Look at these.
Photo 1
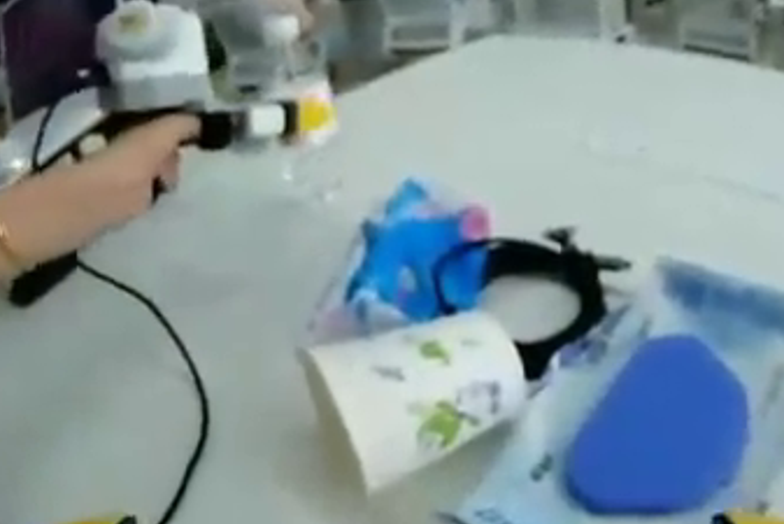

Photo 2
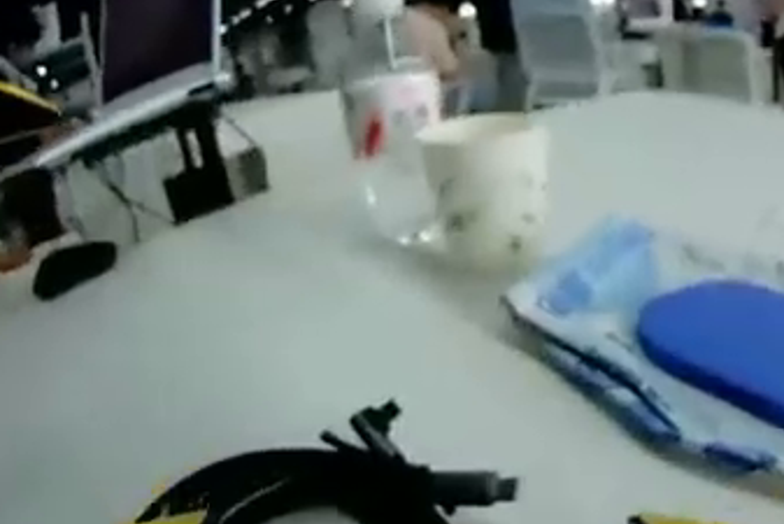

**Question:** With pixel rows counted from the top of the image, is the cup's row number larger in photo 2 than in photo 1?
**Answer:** no

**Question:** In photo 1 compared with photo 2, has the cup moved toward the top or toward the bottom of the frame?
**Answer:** toward the bottom

